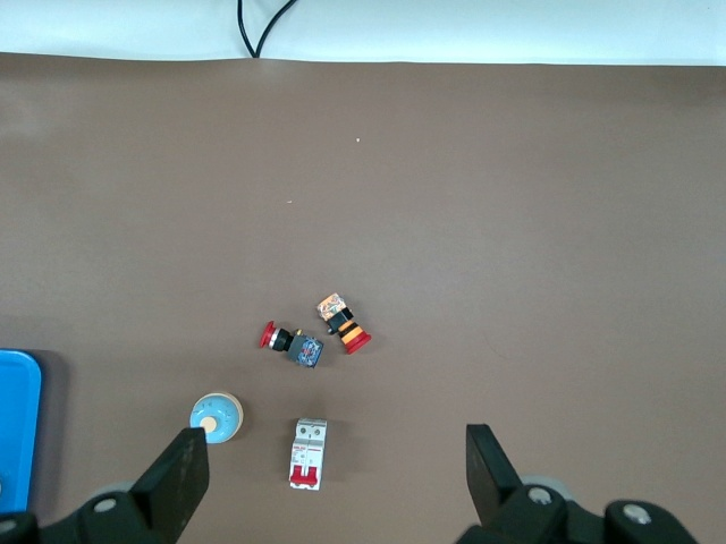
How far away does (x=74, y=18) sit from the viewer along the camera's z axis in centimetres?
59.8

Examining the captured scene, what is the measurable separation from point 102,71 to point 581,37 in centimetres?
67.3

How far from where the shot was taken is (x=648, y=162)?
616 mm

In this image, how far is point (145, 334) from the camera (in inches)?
22.82

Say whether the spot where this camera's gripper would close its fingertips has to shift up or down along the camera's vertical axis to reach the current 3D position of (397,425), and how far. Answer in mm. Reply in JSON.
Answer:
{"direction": "down", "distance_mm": 141}

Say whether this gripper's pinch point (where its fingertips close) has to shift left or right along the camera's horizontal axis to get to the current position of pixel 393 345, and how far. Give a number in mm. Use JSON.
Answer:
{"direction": "right", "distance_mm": 48}

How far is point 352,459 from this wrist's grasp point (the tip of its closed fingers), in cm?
45.1

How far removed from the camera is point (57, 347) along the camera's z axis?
0.57 meters

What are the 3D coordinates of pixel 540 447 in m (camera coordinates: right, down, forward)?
(0.233, 0.231, 0.581)

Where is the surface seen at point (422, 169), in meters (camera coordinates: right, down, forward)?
(0.079, -0.144, 0.607)

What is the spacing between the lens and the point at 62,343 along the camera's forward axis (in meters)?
0.58

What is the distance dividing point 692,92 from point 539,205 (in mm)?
284

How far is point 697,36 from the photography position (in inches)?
24.17

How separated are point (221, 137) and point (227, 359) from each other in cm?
30.3

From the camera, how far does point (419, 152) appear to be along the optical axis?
0.61 metres

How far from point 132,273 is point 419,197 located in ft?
1.32

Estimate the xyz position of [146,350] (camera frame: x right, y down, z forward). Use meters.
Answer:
(-0.290, 0.102, 0.578)

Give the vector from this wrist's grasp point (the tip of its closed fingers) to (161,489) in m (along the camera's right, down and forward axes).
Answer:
(-0.043, -0.003, -0.048)

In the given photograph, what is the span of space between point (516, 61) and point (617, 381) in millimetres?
468

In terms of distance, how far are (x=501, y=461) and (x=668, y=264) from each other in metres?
0.62

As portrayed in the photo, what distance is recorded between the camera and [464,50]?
24.27 inches

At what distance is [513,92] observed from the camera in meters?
0.62

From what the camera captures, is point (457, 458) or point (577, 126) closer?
point (457, 458)

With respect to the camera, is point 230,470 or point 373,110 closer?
point 230,470
